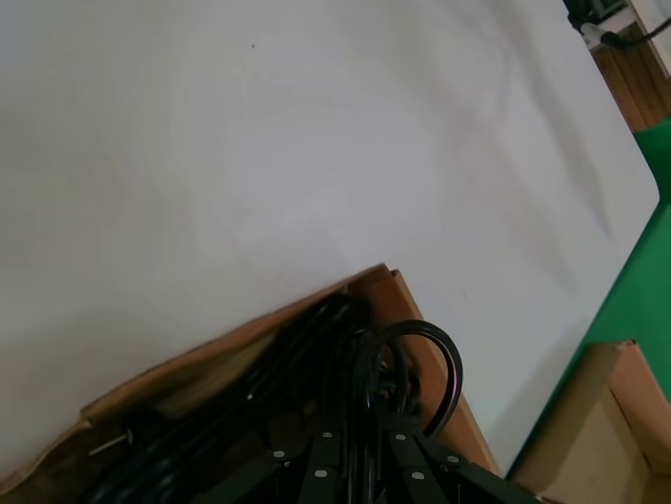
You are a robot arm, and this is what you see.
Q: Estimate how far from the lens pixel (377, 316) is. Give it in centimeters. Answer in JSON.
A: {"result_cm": 28.6}
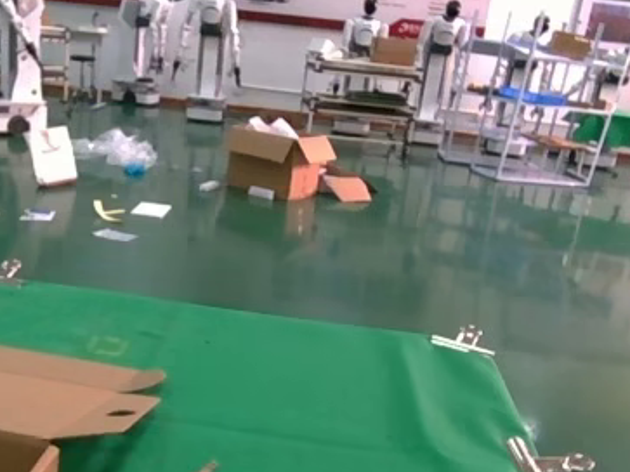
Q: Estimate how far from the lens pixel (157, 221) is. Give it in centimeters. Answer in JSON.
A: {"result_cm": 382.7}
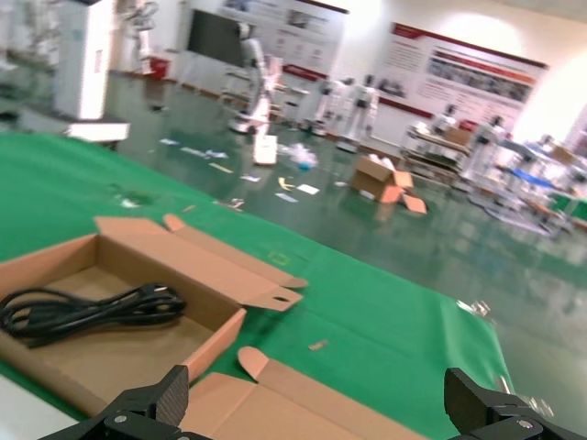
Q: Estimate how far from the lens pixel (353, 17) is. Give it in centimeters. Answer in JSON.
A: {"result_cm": 608.1}
